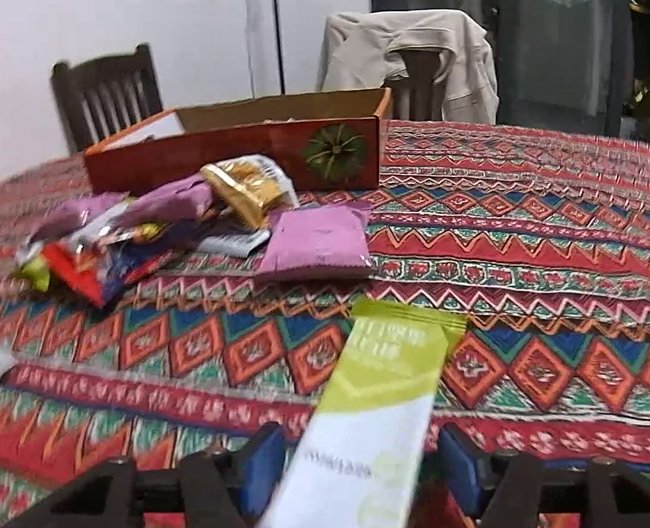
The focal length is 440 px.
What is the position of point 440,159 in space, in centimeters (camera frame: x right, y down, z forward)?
(13.1, -12.4, 49.2)

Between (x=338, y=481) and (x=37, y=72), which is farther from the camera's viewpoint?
(x=37, y=72)

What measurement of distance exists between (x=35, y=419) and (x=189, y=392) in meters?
0.095

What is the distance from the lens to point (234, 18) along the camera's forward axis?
1.624 m

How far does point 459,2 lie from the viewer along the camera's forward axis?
1756 mm

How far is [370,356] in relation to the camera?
163 mm

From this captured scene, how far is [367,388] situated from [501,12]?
2.077 metres

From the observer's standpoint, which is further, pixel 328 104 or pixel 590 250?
pixel 328 104

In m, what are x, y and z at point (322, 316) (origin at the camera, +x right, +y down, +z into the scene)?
(-0.001, 0.029, 0.244)

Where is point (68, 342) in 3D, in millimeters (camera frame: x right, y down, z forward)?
(-167, 44, 247)

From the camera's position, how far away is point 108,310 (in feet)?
0.902

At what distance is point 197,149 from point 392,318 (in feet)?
0.983

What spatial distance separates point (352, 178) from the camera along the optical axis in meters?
0.398

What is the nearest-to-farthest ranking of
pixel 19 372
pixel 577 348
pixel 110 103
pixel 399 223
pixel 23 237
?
1. pixel 577 348
2. pixel 19 372
3. pixel 399 223
4. pixel 23 237
5. pixel 110 103

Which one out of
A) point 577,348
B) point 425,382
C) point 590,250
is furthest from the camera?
point 590,250

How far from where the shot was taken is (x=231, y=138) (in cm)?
40.0

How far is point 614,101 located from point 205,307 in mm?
2201

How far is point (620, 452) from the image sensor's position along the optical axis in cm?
13.9

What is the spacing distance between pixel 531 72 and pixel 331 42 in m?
1.129

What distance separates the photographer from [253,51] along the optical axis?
5.754ft

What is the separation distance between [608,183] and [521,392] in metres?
0.361

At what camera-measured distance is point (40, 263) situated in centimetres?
30.0

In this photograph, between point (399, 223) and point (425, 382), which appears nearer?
point (425, 382)
